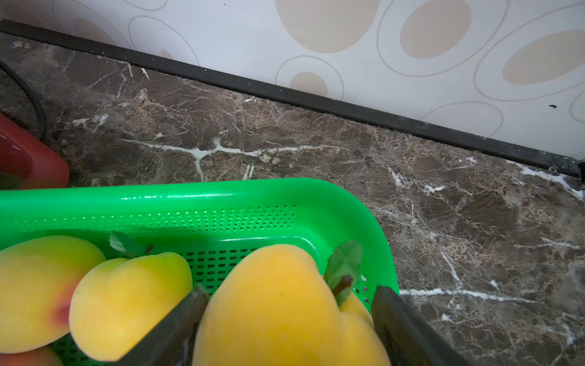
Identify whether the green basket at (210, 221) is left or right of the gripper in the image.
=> left
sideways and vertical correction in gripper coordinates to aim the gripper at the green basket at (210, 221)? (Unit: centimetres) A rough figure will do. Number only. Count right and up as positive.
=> (-8, -3)
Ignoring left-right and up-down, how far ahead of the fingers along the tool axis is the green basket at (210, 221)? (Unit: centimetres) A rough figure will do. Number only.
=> 9
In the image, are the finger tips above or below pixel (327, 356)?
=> above
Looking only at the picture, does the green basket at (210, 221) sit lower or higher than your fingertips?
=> higher
